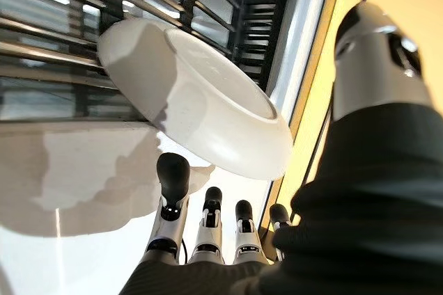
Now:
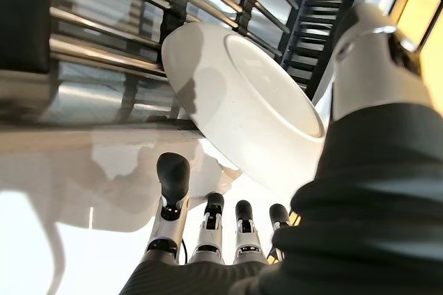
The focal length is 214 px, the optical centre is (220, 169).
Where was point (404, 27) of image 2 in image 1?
[337, 16]
